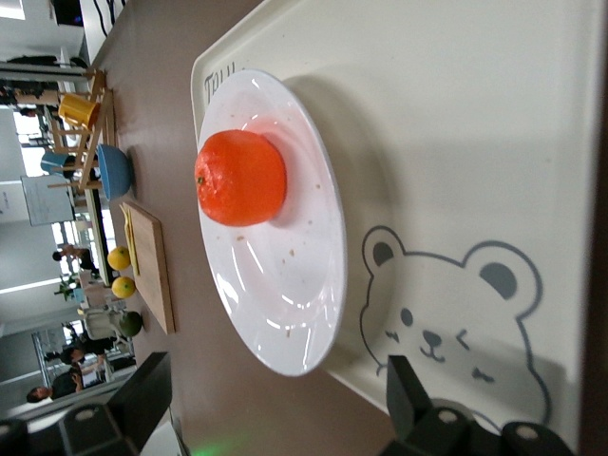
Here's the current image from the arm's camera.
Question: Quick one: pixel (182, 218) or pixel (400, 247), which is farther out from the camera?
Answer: Pixel (182, 218).

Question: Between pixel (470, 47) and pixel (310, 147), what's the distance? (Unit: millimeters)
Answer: Roughly 117 millimeters.

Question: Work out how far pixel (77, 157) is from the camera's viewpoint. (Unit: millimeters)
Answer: Roughly 1039 millimeters.

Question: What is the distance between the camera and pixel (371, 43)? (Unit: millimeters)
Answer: Roughly 201 millimeters.

